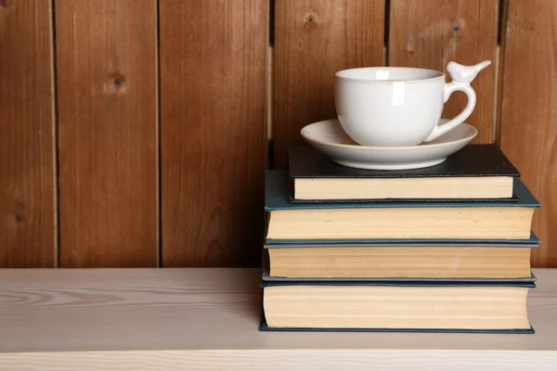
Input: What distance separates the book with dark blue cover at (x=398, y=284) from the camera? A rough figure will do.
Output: 0.94 m
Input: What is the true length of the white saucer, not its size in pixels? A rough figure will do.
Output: 0.13 m
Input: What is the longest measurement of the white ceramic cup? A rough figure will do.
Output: 0.11 m
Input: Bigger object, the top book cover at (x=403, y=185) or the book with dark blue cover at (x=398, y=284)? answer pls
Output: the book with dark blue cover
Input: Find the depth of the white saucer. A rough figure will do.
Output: 0.93 m
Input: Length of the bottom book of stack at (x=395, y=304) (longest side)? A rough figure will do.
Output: 0.20 m
